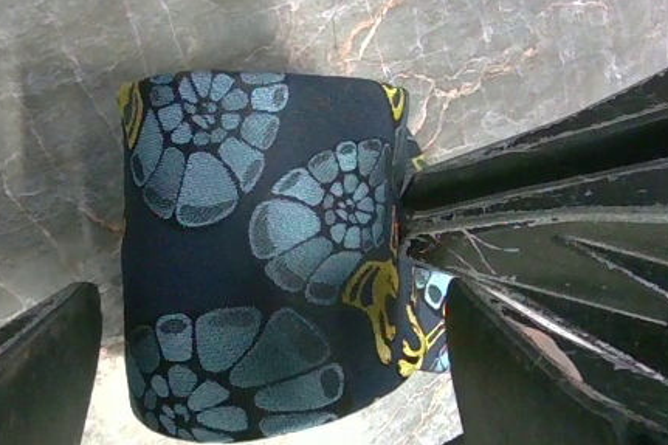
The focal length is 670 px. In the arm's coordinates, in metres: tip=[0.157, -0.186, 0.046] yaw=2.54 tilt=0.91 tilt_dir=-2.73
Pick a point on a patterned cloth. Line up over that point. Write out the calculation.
Patterned cloth: pixel (284, 310)
Going straight down, the gripper lands at: (269, 295)
Gap right in the image ≈ -0.011 m (as if seen from straight overhead; perspective puts the point's pixel right of the landing spot)
Gap up in the image ≈ 0.003 m
Image right, in the arm's axes = (cos(yaw), sin(yaw)) = (cos(2.54), sin(2.54)) = (-0.824, 0.566)
Image up, in the arm's axes = (-sin(yaw), cos(yaw)) = (-0.566, -0.824)
Move = gap right × image right + gap up × image up = -0.011 × (-0.824, 0.566) + 0.003 × (-0.566, -0.824) = (0.007, -0.009) m
New position = tip + move = (0.157, -0.186) + (0.007, -0.009) = (0.164, -0.195) m
Distance to move = √(0.007² + (-0.009)²) = 0.011 m
Lined up before the move (within 0.02 m)? 0.011 < 0.02, so yes
